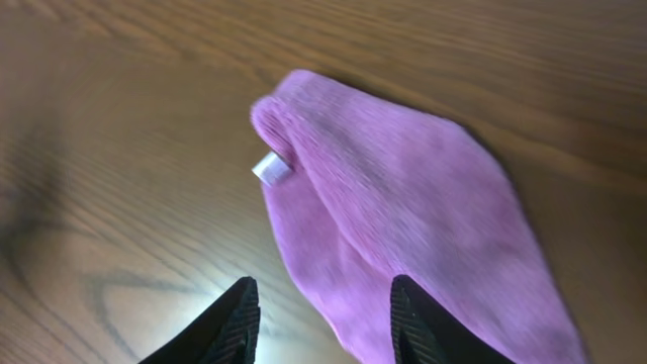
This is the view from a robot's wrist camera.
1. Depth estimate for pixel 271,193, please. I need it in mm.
262
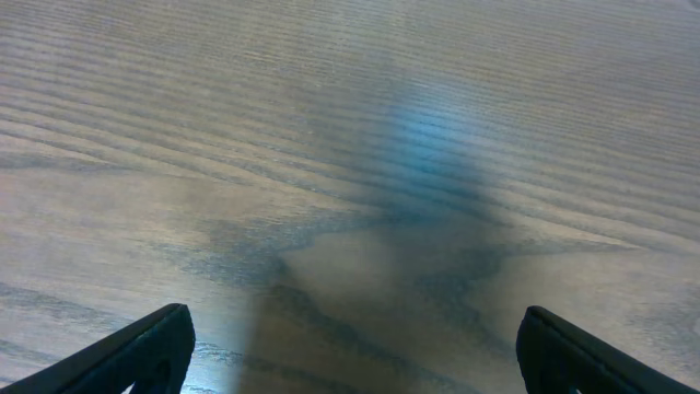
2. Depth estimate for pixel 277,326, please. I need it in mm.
150
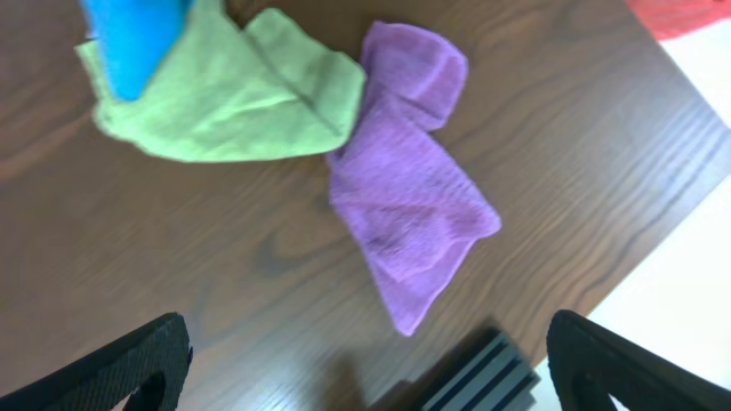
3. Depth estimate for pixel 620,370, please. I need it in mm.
69
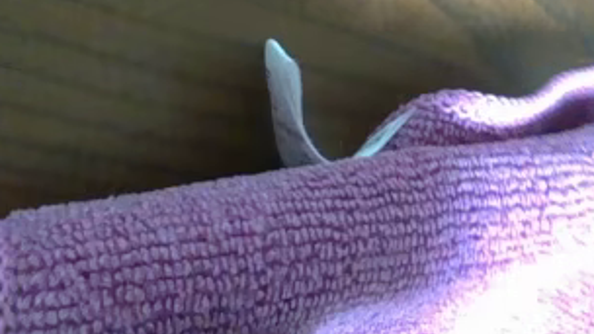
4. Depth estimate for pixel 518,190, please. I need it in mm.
113
